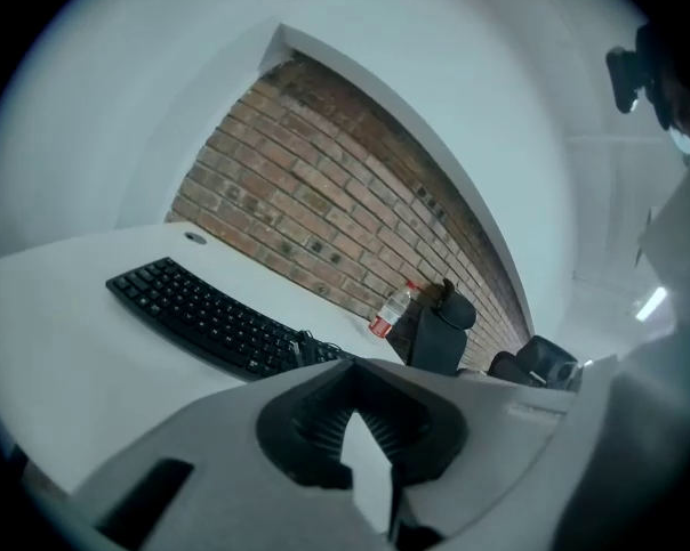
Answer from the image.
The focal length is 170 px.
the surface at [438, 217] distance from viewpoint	28.8 inches
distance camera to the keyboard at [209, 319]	7.9 inches
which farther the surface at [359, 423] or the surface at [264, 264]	the surface at [264, 264]
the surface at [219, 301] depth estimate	9.7 inches
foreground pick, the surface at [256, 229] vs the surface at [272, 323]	the surface at [272, 323]
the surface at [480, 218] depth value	28.2 inches
